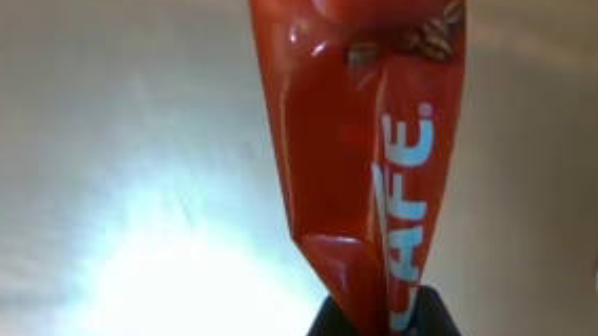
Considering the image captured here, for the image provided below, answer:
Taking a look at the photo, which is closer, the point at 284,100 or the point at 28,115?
the point at 284,100

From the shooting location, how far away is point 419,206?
0.078 metres

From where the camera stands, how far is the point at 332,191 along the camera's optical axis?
79 mm

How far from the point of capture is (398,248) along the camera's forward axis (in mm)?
79

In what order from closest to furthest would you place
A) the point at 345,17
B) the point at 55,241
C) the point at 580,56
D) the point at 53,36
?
1. the point at 345,17
2. the point at 580,56
3. the point at 53,36
4. the point at 55,241

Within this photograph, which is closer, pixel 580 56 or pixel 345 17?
pixel 345 17

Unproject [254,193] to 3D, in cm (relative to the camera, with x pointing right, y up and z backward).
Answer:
(-2.4, -1.4, -39.9)

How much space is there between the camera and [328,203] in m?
0.080

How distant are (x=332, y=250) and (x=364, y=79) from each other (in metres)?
0.020

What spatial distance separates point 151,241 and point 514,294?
0.212m

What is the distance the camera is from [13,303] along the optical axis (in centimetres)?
42.9

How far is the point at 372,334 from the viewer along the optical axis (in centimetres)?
8.2

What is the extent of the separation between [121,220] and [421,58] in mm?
357

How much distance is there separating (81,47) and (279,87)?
0.337m

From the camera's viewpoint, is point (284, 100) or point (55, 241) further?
point (55, 241)

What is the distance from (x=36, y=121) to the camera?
402 millimetres

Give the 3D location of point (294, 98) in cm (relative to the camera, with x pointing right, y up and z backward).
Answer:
(0.0, 0.8, -7.8)

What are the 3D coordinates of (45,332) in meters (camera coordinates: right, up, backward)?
(-0.147, -0.095, -0.431)

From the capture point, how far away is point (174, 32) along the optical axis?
1.254 ft

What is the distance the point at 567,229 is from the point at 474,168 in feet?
0.214

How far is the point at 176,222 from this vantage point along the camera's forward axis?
407 millimetres

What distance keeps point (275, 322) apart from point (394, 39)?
1.173ft

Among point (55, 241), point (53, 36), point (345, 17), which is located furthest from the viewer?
point (55, 241)
